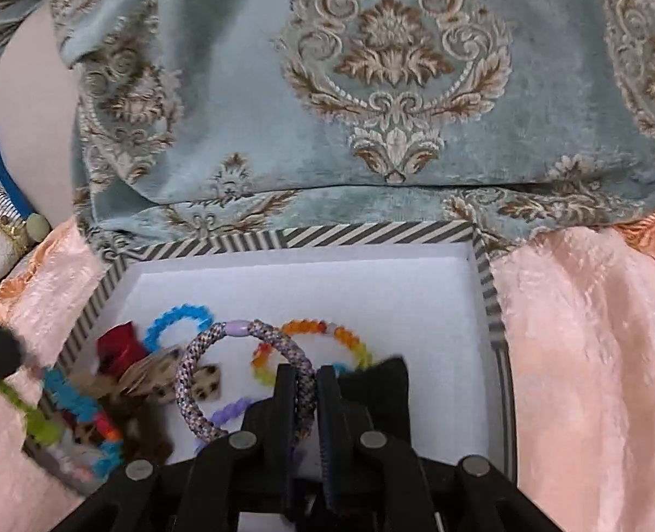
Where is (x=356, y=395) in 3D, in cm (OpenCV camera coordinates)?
(1.5, 6.4, 15.7)

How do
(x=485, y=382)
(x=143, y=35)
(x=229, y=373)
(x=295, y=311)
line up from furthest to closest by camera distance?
(x=143, y=35) → (x=295, y=311) → (x=229, y=373) → (x=485, y=382)

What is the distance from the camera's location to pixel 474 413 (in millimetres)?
164

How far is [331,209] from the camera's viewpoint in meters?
0.298

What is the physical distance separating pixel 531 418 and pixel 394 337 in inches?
4.10

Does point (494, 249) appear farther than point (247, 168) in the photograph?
No

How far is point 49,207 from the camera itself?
0.580 meters

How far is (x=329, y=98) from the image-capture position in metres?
0.274

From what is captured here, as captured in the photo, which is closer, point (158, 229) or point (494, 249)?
point (494, 249)

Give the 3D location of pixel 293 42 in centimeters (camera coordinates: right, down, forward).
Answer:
(-2.7, -21.2, 26.3)

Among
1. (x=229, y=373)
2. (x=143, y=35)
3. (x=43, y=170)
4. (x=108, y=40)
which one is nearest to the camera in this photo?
(x=229, y=373)

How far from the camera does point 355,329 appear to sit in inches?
8.67

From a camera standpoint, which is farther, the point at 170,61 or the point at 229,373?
the point at 170,61

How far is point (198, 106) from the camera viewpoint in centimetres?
31.8

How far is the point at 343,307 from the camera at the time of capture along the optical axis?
0.235m

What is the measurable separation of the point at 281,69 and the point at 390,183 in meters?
0.151

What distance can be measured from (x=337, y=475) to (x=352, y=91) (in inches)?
11.36

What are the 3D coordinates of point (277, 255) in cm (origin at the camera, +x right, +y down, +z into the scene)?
(-4.1, -0.9, 27.2)

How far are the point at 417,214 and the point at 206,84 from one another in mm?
254

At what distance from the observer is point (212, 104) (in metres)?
0.313

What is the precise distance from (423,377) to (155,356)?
17.3 centimetres

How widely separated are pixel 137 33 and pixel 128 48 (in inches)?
0.89

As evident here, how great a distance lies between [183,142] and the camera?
345mm
